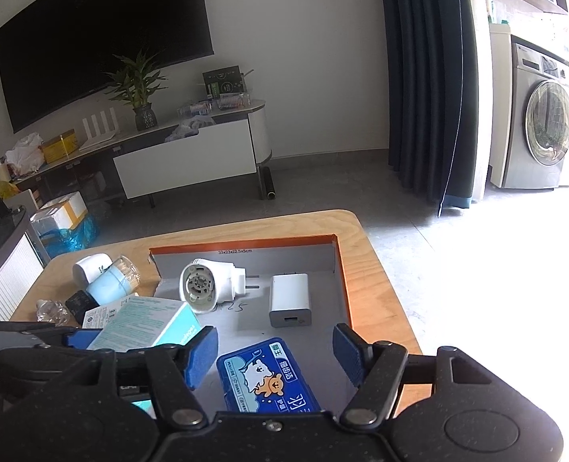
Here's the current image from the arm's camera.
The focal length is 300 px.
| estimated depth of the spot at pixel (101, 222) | 144 centimeters |
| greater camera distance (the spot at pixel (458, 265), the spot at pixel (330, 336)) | The spot at pixel (458, 265) |
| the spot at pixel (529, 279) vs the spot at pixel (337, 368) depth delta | 54 centimeters |
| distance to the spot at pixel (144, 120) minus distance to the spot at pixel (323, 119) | -30 centimeters |
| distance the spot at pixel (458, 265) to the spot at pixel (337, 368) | 86 centimeters |
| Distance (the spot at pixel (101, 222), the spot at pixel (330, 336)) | 160 centimeters |
